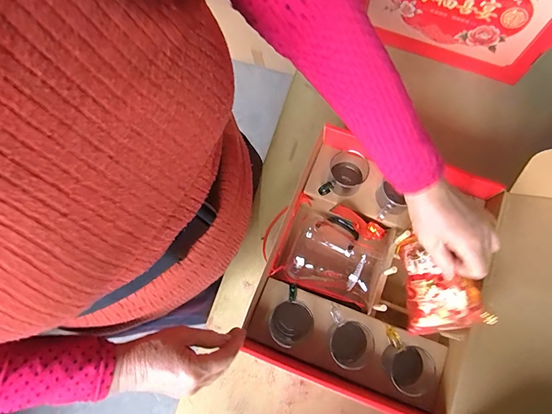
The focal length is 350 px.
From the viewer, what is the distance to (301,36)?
33.5cm

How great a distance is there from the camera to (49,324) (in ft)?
0.77

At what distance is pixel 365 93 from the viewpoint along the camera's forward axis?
1.124 ft

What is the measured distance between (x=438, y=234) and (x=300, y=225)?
21.5 centimetres

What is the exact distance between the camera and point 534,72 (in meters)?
0.62

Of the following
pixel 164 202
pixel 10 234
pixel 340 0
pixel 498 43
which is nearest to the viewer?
pixel 10 234

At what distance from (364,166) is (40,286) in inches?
17.33

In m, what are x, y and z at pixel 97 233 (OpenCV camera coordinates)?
(-0.105, 0.016, 0.219)

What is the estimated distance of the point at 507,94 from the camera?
2.059ft

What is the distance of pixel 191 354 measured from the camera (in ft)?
1.26

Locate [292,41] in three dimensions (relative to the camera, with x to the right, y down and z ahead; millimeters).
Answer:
(17, -160, 341)

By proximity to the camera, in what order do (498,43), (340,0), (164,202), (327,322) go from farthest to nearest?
(498,43) > (327,322) > (340,0) > (164,202)

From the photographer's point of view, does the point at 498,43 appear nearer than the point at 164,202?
No

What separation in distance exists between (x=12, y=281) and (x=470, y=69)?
2.377 ft

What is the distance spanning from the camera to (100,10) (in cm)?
17.4

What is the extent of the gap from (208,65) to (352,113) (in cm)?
17.3

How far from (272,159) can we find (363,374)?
376mm

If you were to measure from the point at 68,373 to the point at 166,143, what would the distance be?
0.862 feet

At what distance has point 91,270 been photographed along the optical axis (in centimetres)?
22.9

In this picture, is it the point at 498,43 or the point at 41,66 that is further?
the point at 498,43

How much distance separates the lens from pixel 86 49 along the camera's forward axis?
17.5cm

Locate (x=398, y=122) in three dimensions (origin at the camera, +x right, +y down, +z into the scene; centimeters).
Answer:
(12.4, -8.5, 34.8)

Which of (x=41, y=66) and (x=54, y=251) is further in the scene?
(x=54, y=251)
